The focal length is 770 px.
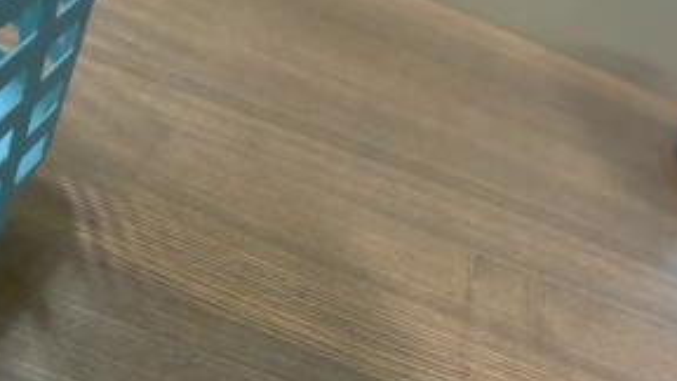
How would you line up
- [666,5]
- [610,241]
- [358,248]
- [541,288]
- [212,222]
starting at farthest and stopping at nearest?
[666,5]
[610,241]
[541,288]
[358,248]
[212,222]

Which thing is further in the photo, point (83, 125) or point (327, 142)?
point (327, 142)

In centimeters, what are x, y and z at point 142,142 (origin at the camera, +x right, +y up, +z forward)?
(-9.4, 2.3, 35.6)

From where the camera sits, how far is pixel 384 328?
1.072ft

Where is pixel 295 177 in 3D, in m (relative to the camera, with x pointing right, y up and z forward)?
(-0.023, 0.006, 0.380)

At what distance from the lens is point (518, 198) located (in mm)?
439

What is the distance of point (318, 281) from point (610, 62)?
1.256 ft

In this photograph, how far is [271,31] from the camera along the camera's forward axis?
48.0cm

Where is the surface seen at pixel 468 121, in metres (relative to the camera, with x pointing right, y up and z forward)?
(0.078, 0.042, 0.485)

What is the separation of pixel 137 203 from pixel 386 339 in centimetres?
12.2

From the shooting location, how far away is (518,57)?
1.895 ft

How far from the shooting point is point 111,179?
1.081ft

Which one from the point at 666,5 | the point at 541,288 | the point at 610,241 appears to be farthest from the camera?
the point at 666,5

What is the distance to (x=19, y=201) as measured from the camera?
0.985ft

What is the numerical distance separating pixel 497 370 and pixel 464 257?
0.07 metres

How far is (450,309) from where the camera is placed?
13.83 inches

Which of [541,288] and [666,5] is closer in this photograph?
[541,288]

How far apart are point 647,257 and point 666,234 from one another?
3.4cm

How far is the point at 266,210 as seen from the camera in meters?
0.35

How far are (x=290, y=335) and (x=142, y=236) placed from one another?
0.07m

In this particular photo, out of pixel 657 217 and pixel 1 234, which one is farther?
pixel 657 217

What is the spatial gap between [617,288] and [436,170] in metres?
0.11

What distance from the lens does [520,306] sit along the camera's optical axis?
37.1 cm
